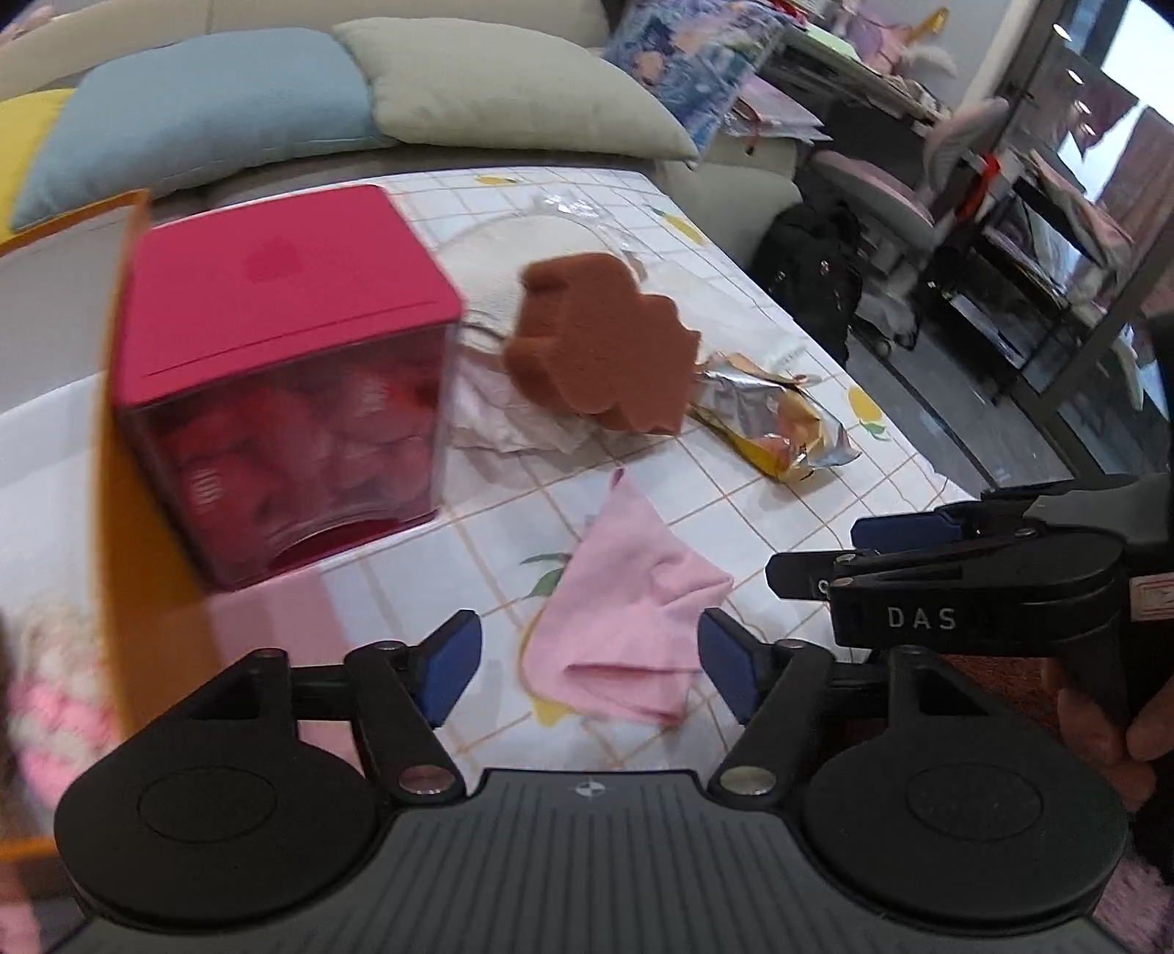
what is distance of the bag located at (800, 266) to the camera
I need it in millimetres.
I'd estimate 809mm.
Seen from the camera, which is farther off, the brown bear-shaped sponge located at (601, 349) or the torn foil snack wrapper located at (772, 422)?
The torn foil snack wrapper is deeper.
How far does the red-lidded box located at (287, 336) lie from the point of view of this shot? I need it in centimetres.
About 13.8cm.
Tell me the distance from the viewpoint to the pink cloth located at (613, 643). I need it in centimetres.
About 22.5cm from the camera.
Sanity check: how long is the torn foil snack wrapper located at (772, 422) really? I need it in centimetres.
Somewhere around 9.6cm.
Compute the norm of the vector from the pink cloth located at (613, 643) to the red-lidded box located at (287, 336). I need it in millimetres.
approx 171mm
